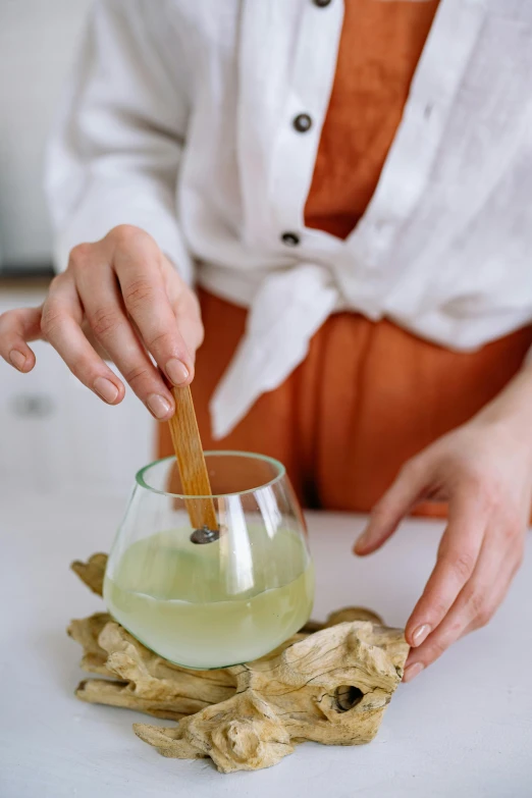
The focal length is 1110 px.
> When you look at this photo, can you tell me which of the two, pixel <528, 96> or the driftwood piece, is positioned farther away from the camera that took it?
Pixel <528, 96>.
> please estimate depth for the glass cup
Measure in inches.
25 in.
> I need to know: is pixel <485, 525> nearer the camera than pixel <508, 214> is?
Yes.
